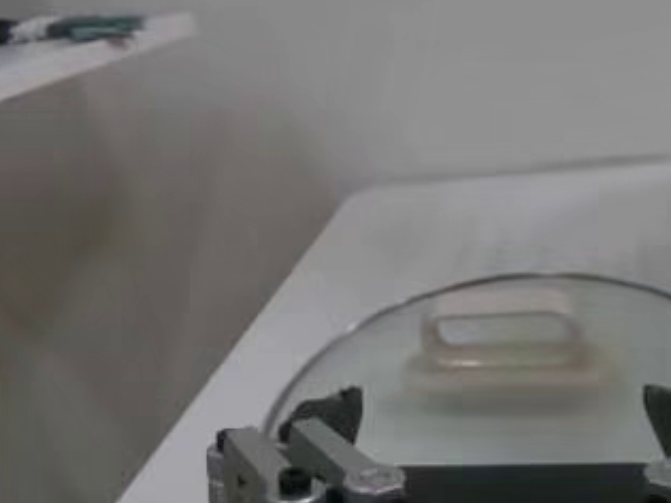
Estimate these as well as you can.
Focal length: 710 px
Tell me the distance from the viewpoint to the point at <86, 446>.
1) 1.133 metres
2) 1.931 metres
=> 1) 1.133 metres
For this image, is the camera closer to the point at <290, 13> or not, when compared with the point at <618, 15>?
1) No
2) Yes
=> 1) No
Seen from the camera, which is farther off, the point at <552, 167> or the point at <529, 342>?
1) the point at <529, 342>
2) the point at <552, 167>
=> 2) the point at <552, 167>
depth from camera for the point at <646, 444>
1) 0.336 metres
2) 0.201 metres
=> 1) 0.336 metres
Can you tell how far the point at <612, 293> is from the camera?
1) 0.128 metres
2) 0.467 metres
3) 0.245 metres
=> 2) 0.467 metres
